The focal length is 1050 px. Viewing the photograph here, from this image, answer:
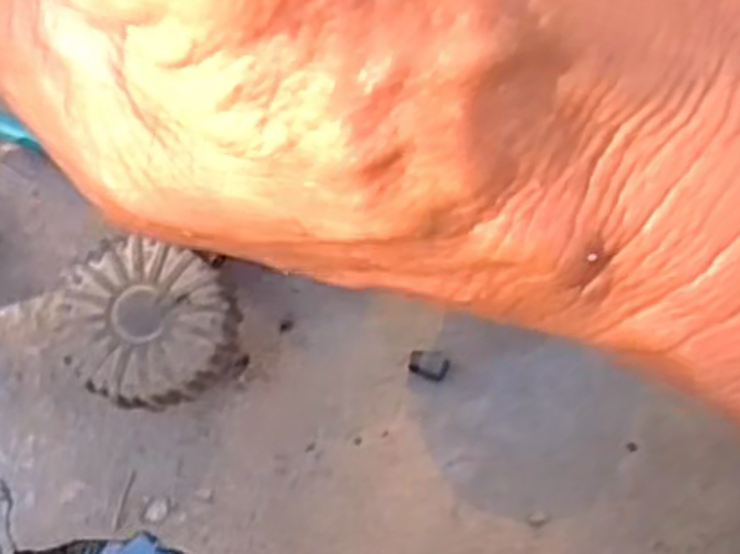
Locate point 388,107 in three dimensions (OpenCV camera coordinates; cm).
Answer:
(0.2, -1.6, 9.8)

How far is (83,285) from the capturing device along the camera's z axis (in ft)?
1.371

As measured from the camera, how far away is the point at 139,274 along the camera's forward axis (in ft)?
1.372

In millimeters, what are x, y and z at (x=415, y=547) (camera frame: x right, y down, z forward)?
(19, 112, 432)

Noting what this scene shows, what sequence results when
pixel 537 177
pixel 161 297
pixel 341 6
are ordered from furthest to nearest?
pixel 161 297
pixel 537 177
pixel 341 6

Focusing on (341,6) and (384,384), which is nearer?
(341,6)

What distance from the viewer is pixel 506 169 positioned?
109mm

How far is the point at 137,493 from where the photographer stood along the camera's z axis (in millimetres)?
447

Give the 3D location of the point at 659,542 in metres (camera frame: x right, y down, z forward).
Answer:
(0.117, 0.107, 0.425)

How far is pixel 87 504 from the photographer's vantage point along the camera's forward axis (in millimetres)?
445

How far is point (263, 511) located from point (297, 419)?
0.136 feet

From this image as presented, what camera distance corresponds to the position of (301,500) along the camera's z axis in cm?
44.1

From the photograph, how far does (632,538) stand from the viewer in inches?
16.68

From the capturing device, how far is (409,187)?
10.6cm

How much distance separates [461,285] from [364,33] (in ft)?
0.145

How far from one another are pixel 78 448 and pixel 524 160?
375 mm

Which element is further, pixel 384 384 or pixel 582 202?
pixel 384 384

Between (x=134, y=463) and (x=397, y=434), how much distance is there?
0.372 feet

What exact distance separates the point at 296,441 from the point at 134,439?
70 mm

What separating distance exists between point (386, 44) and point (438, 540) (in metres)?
0.361

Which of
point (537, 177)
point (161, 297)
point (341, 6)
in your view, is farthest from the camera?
point (161, 297)

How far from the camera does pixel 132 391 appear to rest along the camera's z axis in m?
0.410

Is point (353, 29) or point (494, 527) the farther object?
point (494, 527)
